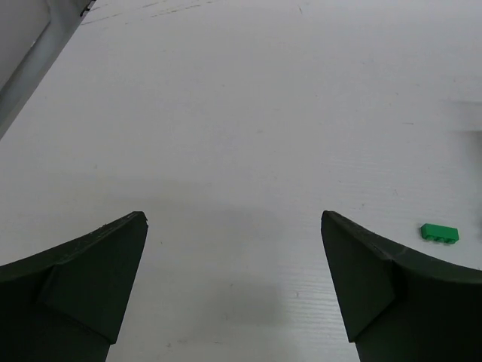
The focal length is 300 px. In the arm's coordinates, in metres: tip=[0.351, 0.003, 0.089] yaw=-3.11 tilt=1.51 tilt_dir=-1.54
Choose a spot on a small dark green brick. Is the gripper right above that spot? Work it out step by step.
Small dark green brick: at (442, 234)
Spot straight below the gripper: (234, 270)
Gap right in the image ≈ 0.159 m
Gap up in the image ≈ 0.024 m
Image right, in the arm's axes = (cos(yaw), sin(yaw)) = (cos(-3.11), sin(-3.11)) = (-1.000, -0.032)
Image up, in the arm's axes = (-sin(yaw), cos(yaw)) = (0.032, -1.000)
Move = gap right × image right + gap up × image up = 0.159 × (-1.000, -0.032) + 0.024 × (0.032, -1.000) = (-0.158, -0.029) m
Goal = tip + move = (0.351, 0.003) + (-0.158, -0.029) = (0.193, -0.026) m
Distance to move = √((-0.158)² + (-0.029)²) = 0.161 m
Lined up (within 0.02 m)? 0.161 ≥ 0.02, so no
